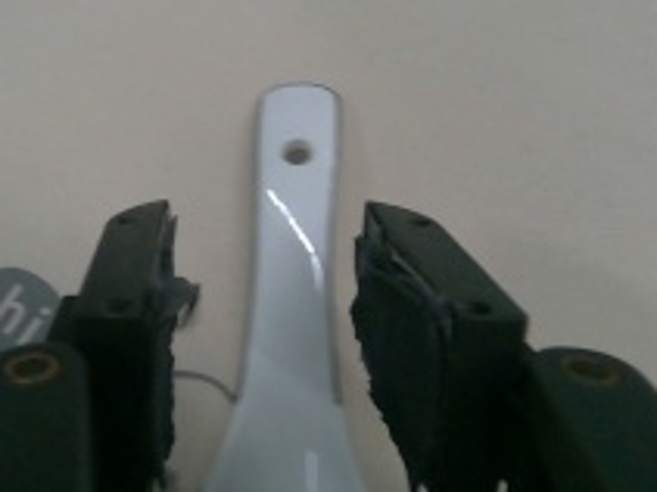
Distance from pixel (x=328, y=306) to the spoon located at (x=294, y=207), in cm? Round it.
Roughly 2 cm
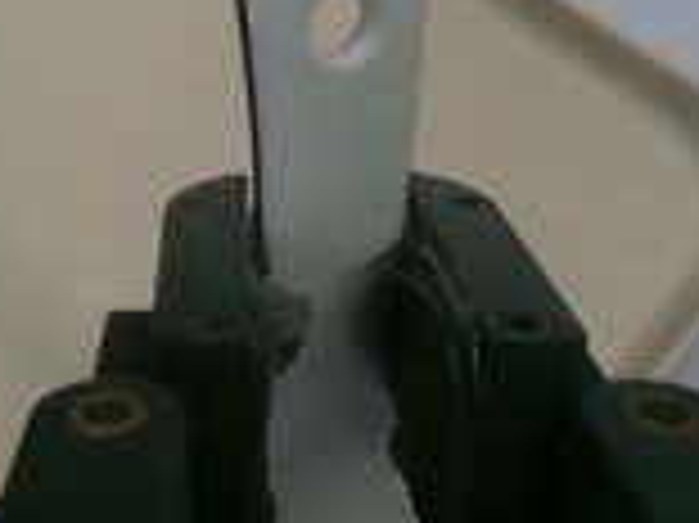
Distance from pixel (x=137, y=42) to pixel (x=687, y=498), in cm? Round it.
Roughly 21 cm
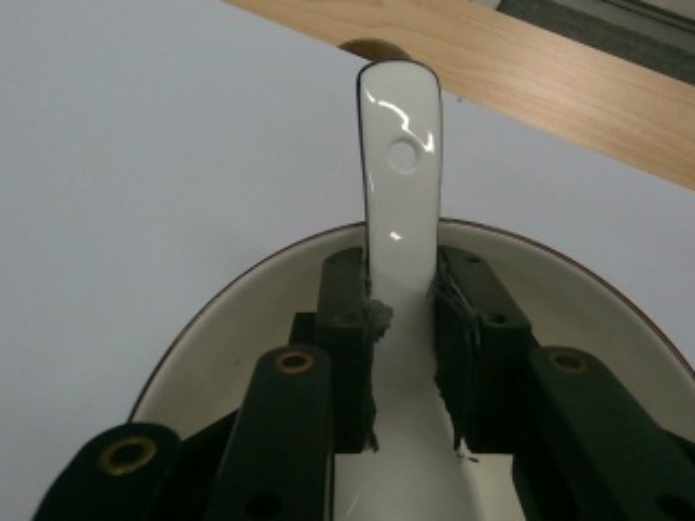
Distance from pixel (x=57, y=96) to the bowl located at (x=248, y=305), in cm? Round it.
Roughly 19 cm
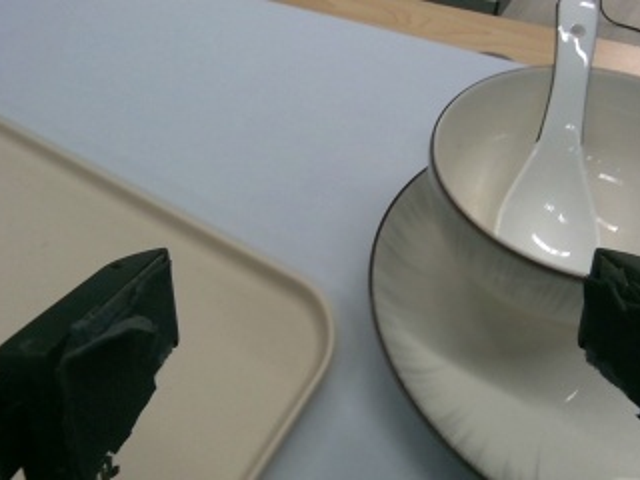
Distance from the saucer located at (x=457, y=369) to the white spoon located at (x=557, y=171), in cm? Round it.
Roughly 10 cm
